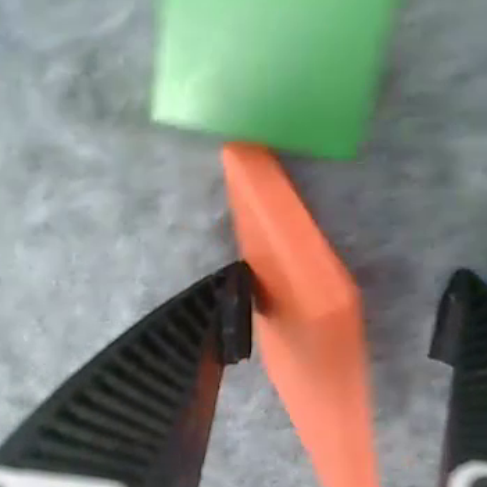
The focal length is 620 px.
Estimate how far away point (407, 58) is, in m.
0.107
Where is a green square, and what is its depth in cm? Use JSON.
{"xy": [276, 11], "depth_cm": 9.8}
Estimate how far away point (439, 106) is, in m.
0.110
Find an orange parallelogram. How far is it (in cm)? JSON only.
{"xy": [297, 283], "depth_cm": 9.5}
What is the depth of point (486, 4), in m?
0.104
